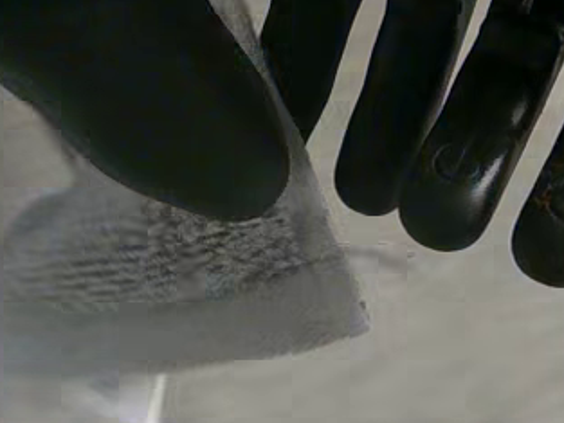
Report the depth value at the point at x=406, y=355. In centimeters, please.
56.3cm
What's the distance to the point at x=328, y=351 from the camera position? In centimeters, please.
56.8cm
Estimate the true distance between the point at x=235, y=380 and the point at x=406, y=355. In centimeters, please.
14.0cm
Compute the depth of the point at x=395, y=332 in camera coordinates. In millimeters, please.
565mm
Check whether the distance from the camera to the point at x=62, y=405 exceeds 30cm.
yes
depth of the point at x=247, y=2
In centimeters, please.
59.2cm
